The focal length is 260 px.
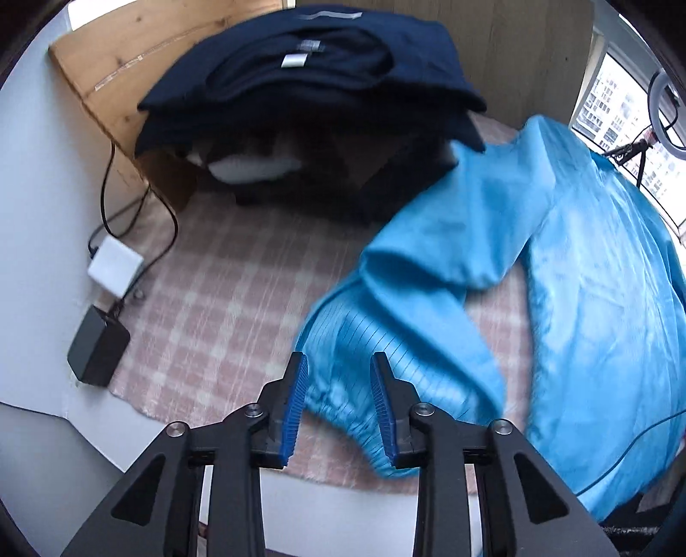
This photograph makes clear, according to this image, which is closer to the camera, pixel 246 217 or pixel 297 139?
pixel 297 139

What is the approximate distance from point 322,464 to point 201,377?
0.354ft

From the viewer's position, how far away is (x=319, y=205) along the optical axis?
9.27 inches

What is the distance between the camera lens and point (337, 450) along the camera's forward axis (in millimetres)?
153

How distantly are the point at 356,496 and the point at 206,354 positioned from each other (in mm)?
150

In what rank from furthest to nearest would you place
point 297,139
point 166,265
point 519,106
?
point 519,106
point 166,265
point 297,139

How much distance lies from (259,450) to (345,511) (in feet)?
0.430

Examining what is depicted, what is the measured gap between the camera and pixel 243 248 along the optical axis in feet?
0.711

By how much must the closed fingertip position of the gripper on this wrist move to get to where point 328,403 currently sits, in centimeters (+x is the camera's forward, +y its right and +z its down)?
(0.7, -0.6, 2.9)

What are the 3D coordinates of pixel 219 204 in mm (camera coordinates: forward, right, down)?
(239, -122, -86)

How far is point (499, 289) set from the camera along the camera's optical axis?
7.87 inches

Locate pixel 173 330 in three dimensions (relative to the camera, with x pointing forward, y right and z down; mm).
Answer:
(185, -138, 34)

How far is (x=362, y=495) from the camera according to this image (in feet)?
0.454

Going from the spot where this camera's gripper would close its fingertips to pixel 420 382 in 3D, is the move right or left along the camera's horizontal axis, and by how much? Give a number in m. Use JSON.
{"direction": "right", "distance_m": 0.044}

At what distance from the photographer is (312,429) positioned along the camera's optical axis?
0.159m

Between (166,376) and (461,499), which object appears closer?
(461,499)

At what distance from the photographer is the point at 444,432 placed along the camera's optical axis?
0.063 metres

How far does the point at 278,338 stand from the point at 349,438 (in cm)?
8.7

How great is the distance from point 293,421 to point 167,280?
195 mm

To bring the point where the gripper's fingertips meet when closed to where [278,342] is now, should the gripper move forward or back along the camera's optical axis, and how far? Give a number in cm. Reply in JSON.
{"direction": "forward", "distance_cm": 5.3}

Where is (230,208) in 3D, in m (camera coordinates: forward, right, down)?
(0.236, -0.108, -0.081)

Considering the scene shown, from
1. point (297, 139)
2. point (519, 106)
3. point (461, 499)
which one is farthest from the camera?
point (519, 106)

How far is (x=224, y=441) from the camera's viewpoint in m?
0.060

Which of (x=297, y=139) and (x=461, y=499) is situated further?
(x=297, y=139)

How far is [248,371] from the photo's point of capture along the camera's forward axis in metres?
0.174

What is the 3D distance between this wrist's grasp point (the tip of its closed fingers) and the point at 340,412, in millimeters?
34

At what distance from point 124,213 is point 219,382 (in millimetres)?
250
